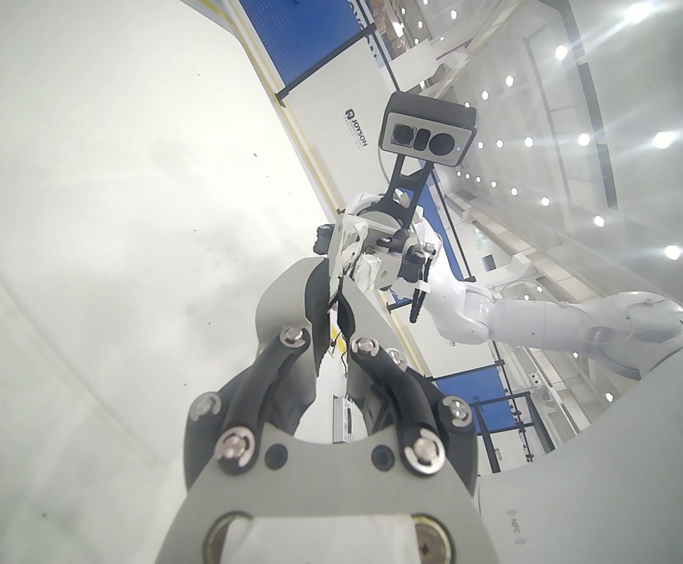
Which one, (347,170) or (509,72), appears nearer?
(347,170)

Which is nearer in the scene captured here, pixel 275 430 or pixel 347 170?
pixel 275 430

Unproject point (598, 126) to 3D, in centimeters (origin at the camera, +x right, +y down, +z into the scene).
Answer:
(405.2, -235.1, 344.3)

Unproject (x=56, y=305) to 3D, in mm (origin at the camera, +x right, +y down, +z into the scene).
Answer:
(-173, 15, 149)

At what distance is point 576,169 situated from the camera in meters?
4.124

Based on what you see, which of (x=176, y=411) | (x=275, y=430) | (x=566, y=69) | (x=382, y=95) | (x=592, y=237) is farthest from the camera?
(x=592, y=237)

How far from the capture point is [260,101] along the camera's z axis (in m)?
0.549

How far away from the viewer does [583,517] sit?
23.4 cm

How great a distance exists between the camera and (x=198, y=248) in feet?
0.873

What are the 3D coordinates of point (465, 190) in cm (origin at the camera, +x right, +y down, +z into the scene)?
(366.0, -249.8, 685.7)

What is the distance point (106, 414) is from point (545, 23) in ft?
20.650

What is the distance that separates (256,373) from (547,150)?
651.9 cm

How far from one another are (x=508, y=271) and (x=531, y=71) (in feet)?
12.373

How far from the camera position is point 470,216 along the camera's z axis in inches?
253.63

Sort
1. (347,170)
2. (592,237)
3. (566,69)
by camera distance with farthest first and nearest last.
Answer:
(592,237)
(566,69)
(347,170)

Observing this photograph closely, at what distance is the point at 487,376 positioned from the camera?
359.6cm

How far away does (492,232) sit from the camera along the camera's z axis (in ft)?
20.024

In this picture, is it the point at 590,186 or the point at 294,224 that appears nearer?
the point at 294,224

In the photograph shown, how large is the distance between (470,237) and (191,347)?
23.083 ft

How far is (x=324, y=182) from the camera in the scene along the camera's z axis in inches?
116.68

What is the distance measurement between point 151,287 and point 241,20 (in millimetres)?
3614

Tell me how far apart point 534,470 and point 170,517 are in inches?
17.38

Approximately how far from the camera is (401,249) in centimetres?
22.5
